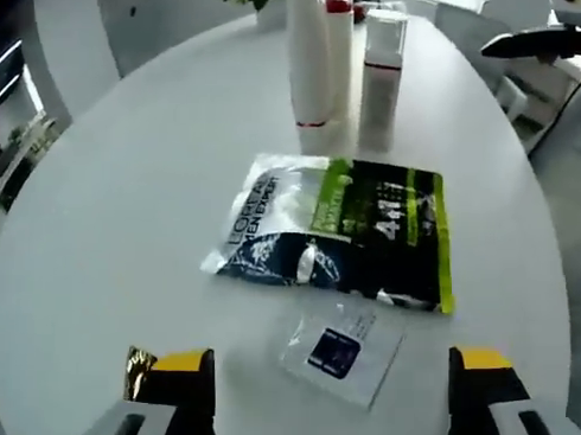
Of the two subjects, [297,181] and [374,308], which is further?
[297,181]

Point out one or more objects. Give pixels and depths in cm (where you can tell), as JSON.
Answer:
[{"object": "white desk", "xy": [121, 225], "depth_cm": 20.3}, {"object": "upright bottles", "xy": [336, 58]}, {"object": "dark-and-green pouch", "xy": [334, 228], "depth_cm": 16.2}, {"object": "small flat sachet", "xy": [342, 351], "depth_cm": 11.9}]

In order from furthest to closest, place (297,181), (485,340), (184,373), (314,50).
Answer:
(297,181) > (314,50) > (485,340) > (184,373)

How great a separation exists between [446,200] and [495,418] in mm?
164

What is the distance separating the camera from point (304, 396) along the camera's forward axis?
107mm

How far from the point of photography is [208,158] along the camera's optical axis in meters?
0.24

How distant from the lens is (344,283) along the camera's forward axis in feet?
0.46

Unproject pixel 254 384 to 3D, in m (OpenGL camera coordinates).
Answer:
(-0.023, -0.090, -0.114)

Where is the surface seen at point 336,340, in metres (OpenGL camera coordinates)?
(0.024, -0.067, -0.123)

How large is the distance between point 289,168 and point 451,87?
12.51 inches

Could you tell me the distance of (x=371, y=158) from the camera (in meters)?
0.20

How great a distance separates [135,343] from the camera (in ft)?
0.44

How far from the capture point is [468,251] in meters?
0.14

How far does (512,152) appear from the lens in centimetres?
19.9

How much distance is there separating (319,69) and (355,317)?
161 mm

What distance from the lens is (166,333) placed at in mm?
138

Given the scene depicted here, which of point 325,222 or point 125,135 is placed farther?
point 125,135

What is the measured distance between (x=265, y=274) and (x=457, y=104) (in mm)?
327
